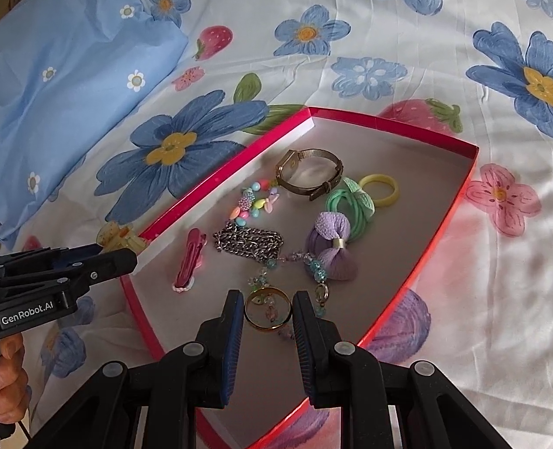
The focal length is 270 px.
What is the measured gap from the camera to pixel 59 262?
0.161 m

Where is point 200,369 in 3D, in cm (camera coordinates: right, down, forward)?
(-2.3, 4.4, 7.1)

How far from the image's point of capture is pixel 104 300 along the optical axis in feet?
0.697

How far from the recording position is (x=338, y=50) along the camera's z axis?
0.377 m

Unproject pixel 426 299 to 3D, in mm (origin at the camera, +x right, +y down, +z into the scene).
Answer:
(97, 47, 149)

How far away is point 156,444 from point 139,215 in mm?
288

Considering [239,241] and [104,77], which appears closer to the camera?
[239,241]

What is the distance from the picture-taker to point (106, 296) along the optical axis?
21.7 centimetres

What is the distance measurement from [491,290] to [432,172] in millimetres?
119

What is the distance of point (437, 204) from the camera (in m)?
0.189

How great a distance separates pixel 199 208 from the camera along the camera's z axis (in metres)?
0.271

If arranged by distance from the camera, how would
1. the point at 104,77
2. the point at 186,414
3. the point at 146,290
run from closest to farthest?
the point at 186,414, the point at 146,290, the point at 104,77

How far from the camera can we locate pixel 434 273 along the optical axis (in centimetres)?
15.9

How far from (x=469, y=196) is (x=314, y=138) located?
181mm

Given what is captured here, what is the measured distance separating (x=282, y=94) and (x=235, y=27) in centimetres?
27.5

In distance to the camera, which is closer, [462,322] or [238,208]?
[462,322]

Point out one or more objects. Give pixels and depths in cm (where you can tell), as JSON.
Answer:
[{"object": "gold ring", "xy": [267, 310]}, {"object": "shallow red box", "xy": [387, 267], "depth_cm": 17.0}, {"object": "purple bow", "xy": [332, 252], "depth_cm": 17.4}, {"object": "light blue pillow", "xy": [55, 60]}, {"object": "pink clip", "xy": [190, 263], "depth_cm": 22.1}, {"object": "silver chain", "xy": [251, 244]}]

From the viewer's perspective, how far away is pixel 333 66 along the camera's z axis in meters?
0.355
